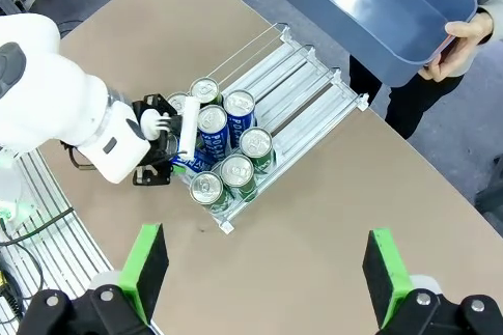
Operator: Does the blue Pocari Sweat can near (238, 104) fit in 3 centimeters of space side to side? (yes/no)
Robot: No.
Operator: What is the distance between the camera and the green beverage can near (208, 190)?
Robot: About 55.6 centimeters.
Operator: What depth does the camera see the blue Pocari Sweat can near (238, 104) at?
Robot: About 59.8 centimeters.
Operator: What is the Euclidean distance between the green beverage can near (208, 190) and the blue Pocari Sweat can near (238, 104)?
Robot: About 14.5 centimeters.
